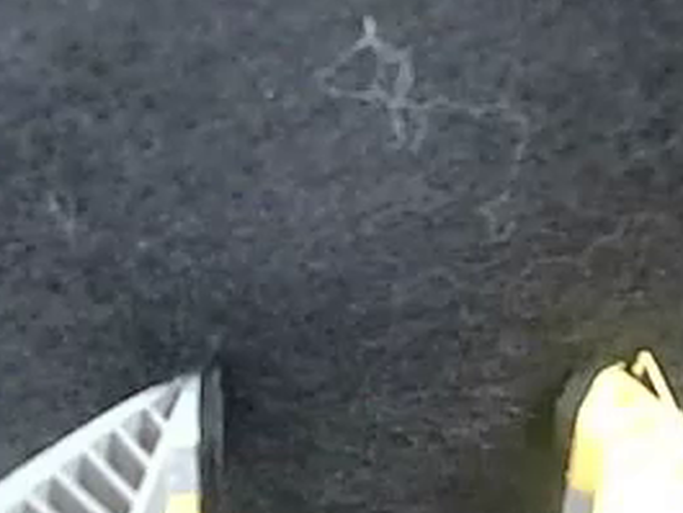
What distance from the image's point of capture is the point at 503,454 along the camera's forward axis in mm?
121

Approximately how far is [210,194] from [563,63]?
0.03 metres

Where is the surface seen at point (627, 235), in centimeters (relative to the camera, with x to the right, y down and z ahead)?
(2.5, -0.2, 10.6)

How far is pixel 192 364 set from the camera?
0.363 feet

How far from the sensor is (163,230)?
0.10 m

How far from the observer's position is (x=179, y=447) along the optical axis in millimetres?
103

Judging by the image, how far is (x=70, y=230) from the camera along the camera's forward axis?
0.10 m

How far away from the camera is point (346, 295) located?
0.11 metres

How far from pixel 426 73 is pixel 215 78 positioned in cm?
1.7

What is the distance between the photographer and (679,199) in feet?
0.34

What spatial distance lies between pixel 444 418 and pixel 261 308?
2.3cm

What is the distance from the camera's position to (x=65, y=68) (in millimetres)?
93

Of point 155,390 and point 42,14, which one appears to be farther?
point 155,390

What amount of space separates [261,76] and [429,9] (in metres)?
0.01

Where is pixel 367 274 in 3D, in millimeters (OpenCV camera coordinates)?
(2, 2, 106)

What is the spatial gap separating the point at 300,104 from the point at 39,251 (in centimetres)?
2.7

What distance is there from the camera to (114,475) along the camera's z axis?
0.10m

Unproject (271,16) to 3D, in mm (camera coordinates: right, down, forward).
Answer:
(-5, -19, 91)

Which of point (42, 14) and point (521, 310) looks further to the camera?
point (521, 310)
